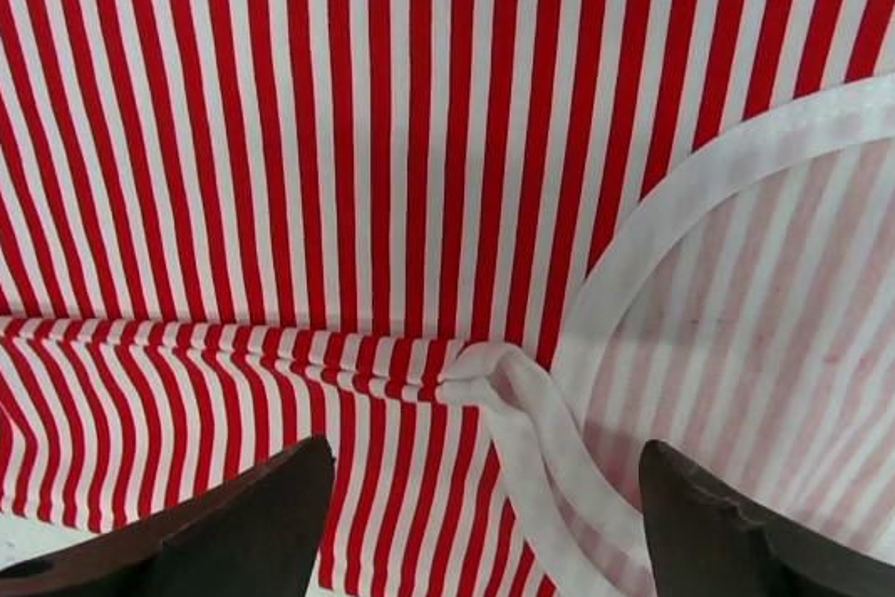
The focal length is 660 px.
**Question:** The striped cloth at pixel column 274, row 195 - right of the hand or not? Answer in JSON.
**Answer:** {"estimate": false}

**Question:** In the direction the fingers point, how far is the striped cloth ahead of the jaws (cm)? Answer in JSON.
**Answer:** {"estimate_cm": 6.4}

